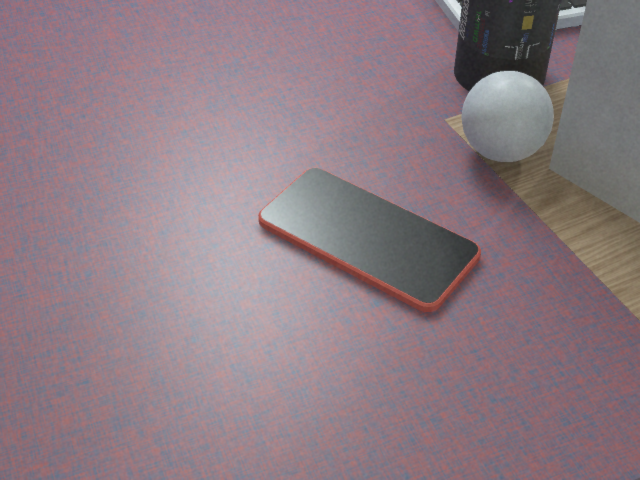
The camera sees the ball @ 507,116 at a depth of 682 mm.
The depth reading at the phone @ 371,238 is 660 mm.
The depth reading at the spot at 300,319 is 619 mm.
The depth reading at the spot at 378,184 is 711 mm.
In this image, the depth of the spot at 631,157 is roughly 660 mm.
